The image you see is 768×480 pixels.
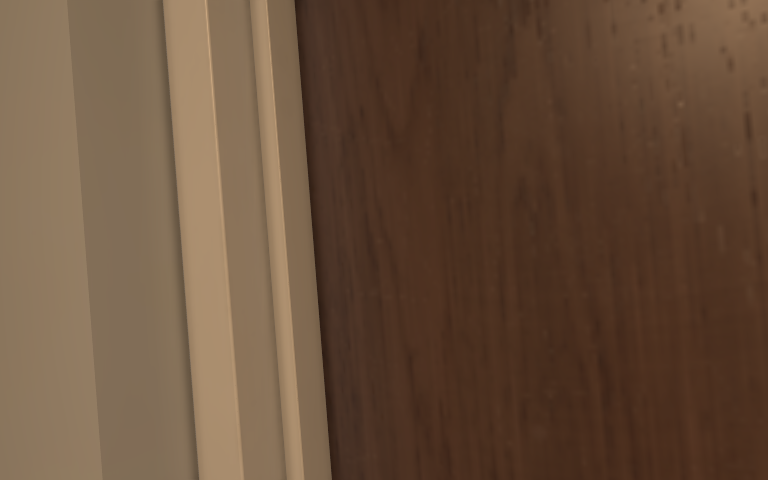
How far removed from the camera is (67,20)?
0.26 metres

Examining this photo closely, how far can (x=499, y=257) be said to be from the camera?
11.72 inches

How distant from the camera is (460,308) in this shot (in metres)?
0.31

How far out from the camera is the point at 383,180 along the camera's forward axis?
0.33m

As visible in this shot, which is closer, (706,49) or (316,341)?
(706,49)

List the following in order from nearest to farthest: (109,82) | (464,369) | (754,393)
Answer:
(754,393) → (109,82) → (464,369)

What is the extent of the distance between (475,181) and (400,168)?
4.3cm

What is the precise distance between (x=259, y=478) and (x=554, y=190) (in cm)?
20.8

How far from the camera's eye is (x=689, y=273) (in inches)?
10.24

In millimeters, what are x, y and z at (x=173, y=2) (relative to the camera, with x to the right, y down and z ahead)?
(-109, -122, 305)

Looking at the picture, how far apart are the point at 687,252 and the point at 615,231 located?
3.1 centimetres

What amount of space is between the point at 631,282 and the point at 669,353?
3.5cm

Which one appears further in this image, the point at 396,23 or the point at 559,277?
the point at 396,23

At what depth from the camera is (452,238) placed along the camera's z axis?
12.15 inches

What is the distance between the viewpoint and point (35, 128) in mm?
273

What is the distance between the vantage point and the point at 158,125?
0.30 meters

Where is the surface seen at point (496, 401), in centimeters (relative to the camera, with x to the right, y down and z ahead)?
(5.7, 8.2, 30.0)

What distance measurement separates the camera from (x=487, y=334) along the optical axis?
0.990ft

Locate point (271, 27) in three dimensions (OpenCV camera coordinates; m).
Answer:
(-0.061, -0.116, 0.323)

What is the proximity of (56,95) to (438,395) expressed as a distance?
0.770 feet

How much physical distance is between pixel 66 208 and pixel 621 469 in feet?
0.92

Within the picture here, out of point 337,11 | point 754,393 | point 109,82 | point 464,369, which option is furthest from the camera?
point 337,11

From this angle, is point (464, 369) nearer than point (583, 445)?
No
